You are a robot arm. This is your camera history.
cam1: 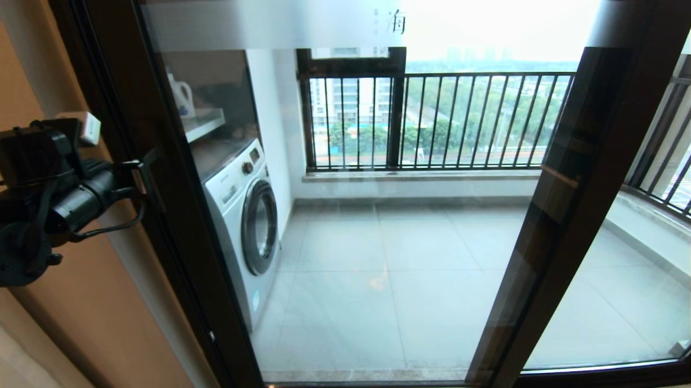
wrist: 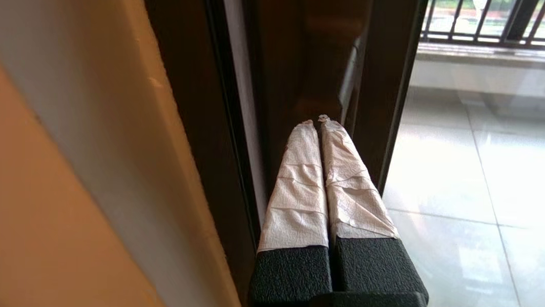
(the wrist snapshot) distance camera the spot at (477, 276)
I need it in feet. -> Along the camera's viewing axis, the spot at (477, 276) is 3.9 ft out.
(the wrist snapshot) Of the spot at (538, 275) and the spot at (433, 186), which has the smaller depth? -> From the camera's viewpoint, the closer of the spot at (538, 275) and the spot at (433, 186) is the spot at (538, 275).
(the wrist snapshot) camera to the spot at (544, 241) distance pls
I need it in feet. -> The z-distance from the camera to the spot at (544, 241) is 4.1 ft.
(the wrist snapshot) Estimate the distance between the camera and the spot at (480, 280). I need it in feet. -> Along the camera's viewing axis, the spot at (480, 280) is 3.8 ft out.
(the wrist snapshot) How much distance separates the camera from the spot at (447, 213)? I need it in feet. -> Seen from the camera, the spot at (447, 213) lies at a depth of 4.5 ft.
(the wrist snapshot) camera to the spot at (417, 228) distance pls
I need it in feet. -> The spot at (417, 228) is at a depth of 4.4 ft.
